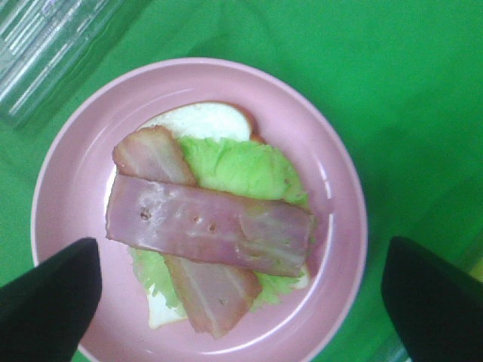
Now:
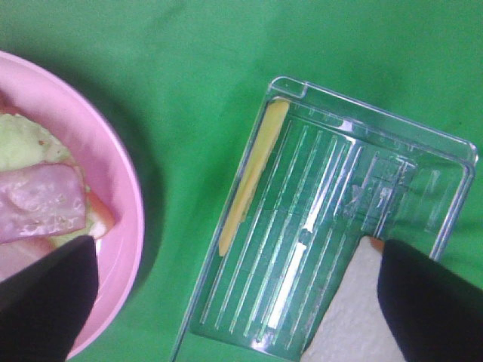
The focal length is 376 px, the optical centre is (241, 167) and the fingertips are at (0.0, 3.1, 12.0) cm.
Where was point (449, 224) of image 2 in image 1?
out of view
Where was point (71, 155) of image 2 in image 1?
[307, 202]
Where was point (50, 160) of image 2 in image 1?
[288, 200]
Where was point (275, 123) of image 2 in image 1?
out of view
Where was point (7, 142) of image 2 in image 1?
[257, 171]
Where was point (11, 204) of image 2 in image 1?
[240, 229]
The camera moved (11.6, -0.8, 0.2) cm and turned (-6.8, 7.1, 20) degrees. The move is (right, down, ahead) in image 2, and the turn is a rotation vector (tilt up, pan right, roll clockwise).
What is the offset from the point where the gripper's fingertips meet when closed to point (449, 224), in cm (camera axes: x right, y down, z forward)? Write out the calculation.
Match in image 1: out of view, so can't triangulate
Estimated depth ≈ 27.4 cm
Right of the camera ≈ 14.9 cm
Down from the camera ≈ 4.1 cm
From the fingertips = (right, down, depth) − fingertips = (14.9, 4.1, 27.4) − (0.0, 3.1, 12.0) = (14.9, 1.0, 15.4) cm
Between the fingers? no
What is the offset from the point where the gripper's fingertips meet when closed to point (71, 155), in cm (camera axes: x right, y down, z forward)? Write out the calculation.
Match in image 1: (307, 202)
Lens distortion: small
Corrected for the turn = (307, 202) rotated by (6.8, -7.1, -20) degrees = (261, 142)
Parallax in x = 261 − 71 = 190 px
Pixels from centre = 261 − 241 = 20 px
Depth = (focal length × move right − pixels from centre × move ahead) / parallax = (376 × 11.6 − 20 × 0.2) / 190 = (4361.6 − 4) / 190 = 4357.6 / 190 = 22.9 cm
Right of the camera = (x − centre x) × depth / focal length = (71 − 241) × 22.9 / 376 = -10.4 cm
Down from the camera = (y − centre y) × depth / focal length = (155 − 167) × 22.9 / 376 = -0.7 cm
From the fingertips = (right, down, depth) − fingertips = (-10.4, -0.7, 22.9) − (0.0, 3.1, 12.0) = (-10.4, -3.8, 10.9) cm
Between the fingers? no
